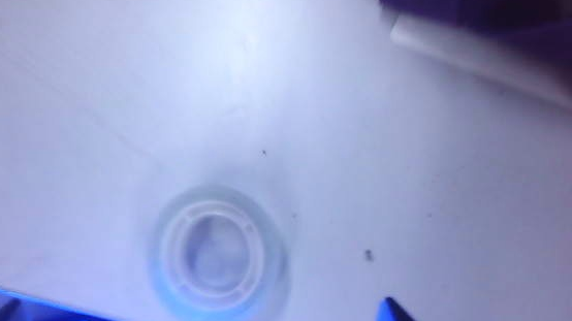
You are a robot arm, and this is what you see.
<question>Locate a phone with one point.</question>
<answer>not visible</answer>
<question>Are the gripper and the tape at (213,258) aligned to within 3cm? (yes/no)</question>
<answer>no</answer>
